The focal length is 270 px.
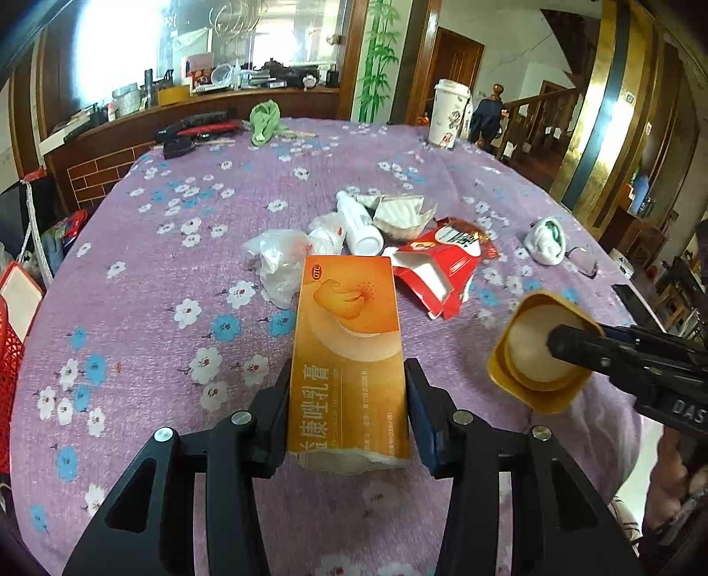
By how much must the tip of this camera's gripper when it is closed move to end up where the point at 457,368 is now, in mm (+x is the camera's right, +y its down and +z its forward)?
(74, 17, 46)

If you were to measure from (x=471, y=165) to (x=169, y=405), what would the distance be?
0.650 meters

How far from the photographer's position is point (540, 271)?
10.90 inches

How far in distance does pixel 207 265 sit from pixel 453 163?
515mm

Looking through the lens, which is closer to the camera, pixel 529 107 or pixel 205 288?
pixel 205 288

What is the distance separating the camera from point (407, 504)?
112 mm

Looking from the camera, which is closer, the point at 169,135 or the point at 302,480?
the point at 302,480

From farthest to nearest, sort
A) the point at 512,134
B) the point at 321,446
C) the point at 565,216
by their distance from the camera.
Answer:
the point at 512,134
the point at 565,216
the point at 321,446

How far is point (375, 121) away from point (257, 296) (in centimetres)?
103.5

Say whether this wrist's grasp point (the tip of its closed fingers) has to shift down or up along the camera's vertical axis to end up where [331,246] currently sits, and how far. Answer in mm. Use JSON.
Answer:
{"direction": "up", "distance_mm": 70}

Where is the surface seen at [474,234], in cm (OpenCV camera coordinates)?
(11.6, -5.7, 23.6)

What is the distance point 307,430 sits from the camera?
8.7 cm

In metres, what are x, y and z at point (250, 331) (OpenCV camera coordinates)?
(-0.069, 0.025, 0.176)

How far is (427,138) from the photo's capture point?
637 mm

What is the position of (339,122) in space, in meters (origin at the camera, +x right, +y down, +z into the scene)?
(-0.036, -0.468, 0.632)

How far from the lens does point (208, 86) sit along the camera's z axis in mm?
573

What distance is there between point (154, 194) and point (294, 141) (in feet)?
0.992

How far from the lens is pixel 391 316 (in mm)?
123

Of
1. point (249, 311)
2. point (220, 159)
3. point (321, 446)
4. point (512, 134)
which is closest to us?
point (321, 446)

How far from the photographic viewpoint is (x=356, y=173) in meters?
0.382

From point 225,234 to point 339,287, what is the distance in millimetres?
174

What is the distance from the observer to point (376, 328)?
0.118 m

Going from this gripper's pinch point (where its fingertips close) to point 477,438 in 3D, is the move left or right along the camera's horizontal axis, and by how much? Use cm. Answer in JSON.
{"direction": "right", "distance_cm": 3.7}

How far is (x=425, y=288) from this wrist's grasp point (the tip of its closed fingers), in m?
0.098

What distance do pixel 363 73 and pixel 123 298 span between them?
3.447 feet

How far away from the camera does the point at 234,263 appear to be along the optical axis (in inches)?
8.55

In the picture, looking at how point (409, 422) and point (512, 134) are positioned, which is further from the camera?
point (512, 134)
